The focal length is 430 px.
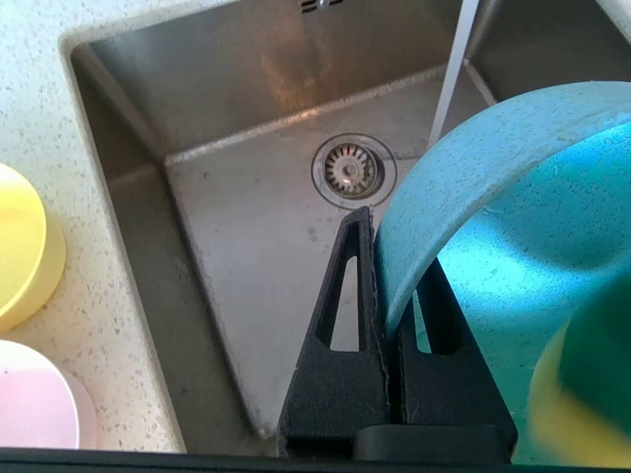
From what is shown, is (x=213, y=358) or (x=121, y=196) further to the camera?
(x=213, y=358)

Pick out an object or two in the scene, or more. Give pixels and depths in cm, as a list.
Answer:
- teal-blue bowl (568,198): 16.1 cm
- drain strainer (350,169): 61.0 cm
- sink (254,217): 57.7 cm

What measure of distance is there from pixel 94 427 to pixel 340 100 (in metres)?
0.519

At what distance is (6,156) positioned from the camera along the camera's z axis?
13.50 inches

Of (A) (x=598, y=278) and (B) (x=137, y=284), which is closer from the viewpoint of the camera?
(A) (x=598, y=278)

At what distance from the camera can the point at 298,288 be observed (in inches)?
21.49

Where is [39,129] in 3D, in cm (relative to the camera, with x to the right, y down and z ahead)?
(-22.6, -8.8, 35.3)

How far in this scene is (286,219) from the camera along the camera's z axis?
1.900ft

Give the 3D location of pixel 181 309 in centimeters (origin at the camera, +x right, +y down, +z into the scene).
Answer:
(-12.9, 6.9, 40.9)

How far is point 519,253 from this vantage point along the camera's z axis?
17.6 centimetres

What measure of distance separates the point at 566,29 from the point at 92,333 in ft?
1.844

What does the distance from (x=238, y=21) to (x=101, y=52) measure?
136 mm

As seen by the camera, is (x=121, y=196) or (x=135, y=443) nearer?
(x=135, y=443)

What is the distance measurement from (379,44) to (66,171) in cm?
41.3

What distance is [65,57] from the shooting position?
38.3 centimetres

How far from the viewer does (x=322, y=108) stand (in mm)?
629

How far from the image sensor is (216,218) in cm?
57.2

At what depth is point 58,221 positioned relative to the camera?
326 millimetres
